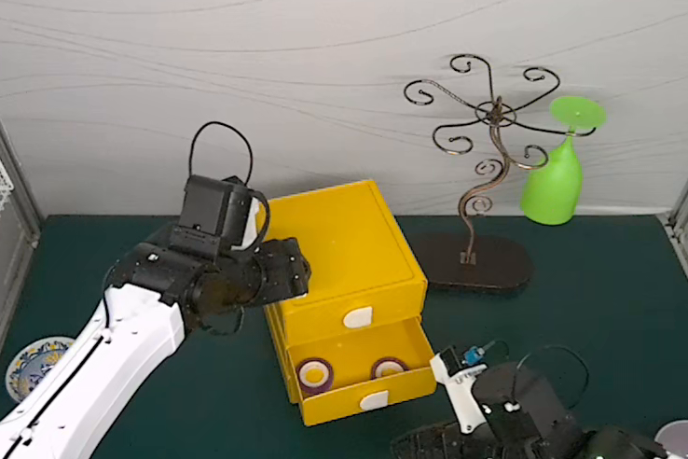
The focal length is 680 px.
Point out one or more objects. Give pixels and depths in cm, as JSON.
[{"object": "green plastic wine glass", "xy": [550, 191], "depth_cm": 97.5}, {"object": "bronze scroll metal stand", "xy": [464, 258], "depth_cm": 115.4}]
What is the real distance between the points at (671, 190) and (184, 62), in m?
0.879
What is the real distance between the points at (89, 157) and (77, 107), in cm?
8.9
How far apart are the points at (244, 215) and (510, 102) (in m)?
0.472
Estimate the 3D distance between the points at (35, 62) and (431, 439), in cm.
79.3
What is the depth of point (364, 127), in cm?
113.4
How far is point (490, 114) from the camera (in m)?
0.933
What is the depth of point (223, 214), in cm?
64.0
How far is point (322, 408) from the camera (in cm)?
86.1
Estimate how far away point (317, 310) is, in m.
0.838
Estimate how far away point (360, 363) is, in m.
0.941
